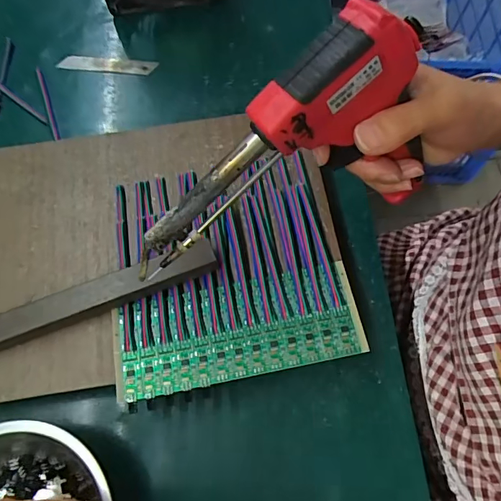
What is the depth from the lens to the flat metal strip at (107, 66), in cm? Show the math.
Edge pixels: (60, 62), (155, 68)
True size parallel to the image plane ≈ 9.7 cm
Apparent size = √((155 - 60)² + (68 - 62)²) = 95 px
Focal length ≈ 430 px
Distance from the camera = focal length · true size / apparent size = 430 · 9.7 / 95 = 43.9 cm
